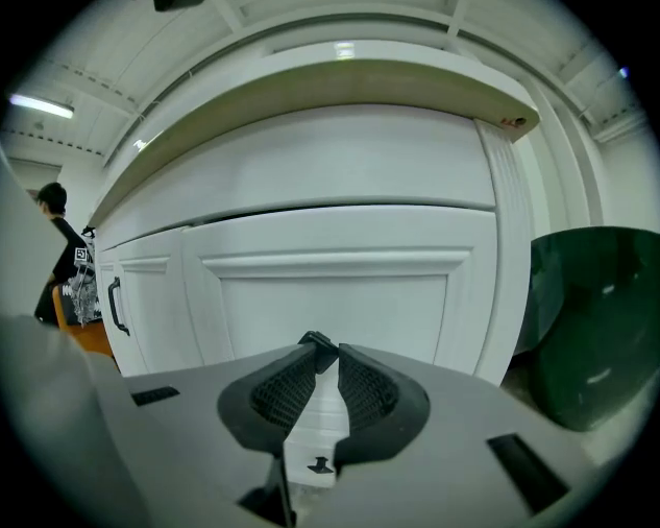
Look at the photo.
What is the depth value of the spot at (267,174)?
11.2 cm

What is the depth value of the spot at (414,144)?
9.5 cm

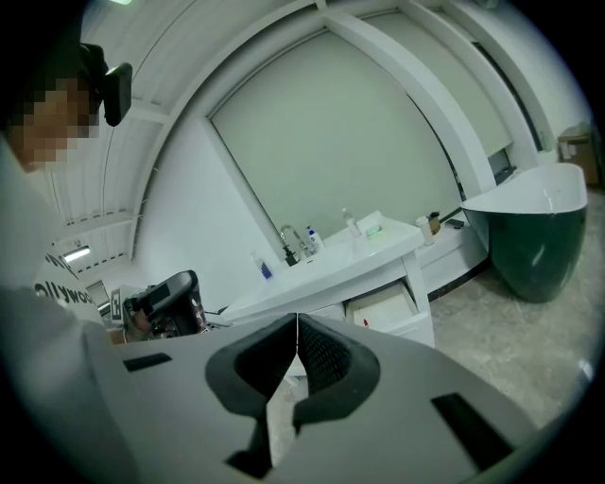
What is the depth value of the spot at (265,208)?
121.9 cm

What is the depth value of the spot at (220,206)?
112.3 cm

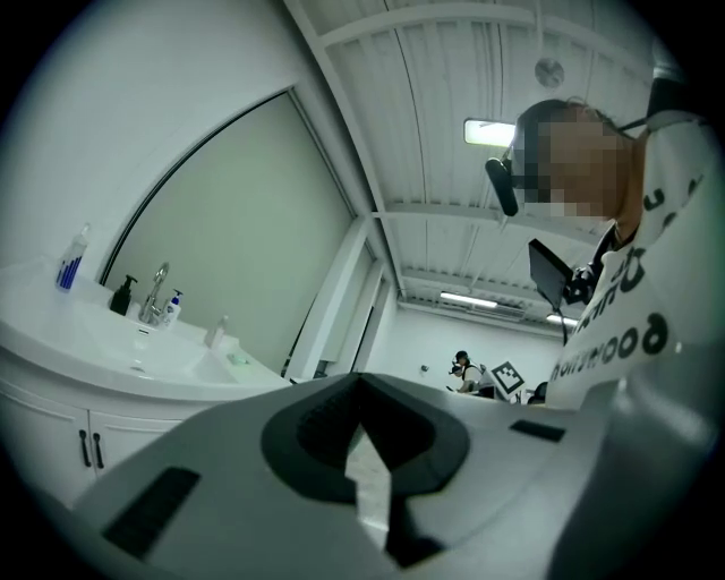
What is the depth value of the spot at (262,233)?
109.7 cm

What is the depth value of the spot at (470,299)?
313.7 cm

